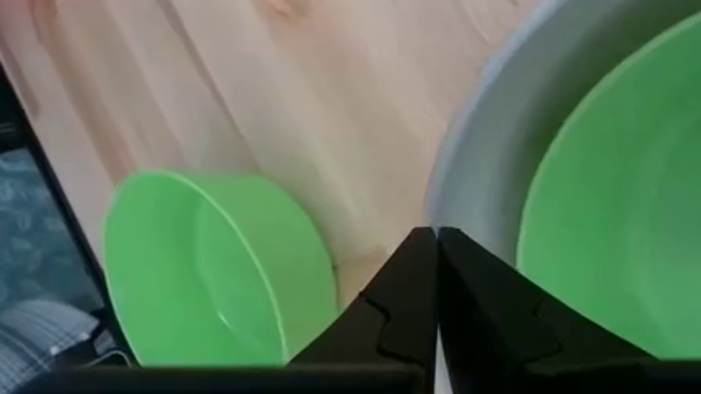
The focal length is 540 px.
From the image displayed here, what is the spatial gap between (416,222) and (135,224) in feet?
0.446

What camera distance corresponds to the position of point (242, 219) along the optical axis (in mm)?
199

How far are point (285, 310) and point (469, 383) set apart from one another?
12.0 centimetres

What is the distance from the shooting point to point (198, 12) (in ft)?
0.808

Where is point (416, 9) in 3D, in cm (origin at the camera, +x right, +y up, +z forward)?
(2.2, 6.3, 17.7)

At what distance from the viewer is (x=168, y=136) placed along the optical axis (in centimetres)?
28.8

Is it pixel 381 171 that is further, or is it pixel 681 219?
pixel 381 171

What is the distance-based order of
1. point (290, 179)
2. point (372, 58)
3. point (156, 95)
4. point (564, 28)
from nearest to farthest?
point (564, 28) < point (372, 58) < point (290, 179) < point (156, 95)

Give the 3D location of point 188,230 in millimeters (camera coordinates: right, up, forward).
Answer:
(-81, -17, 280)

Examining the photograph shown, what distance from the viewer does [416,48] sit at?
0.594 feet

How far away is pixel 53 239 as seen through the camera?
2.057 meters

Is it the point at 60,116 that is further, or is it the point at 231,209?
the point at 60,116

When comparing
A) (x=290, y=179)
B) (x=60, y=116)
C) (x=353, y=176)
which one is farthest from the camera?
(x=60, y=116)

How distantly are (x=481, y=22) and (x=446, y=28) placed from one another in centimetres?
1.3

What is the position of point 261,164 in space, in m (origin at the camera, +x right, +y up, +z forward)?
(-0.040, 0.015, 0.248)

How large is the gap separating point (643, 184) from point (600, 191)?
1.2cm

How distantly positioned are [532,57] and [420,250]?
66 millimetres

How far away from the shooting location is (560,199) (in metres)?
0.142

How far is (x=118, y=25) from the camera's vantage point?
28.9cm

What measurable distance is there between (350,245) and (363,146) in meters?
0.044

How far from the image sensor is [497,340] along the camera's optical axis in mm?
67

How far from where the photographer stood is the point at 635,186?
0.464 feet

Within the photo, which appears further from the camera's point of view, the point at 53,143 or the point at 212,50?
the point at 53,143
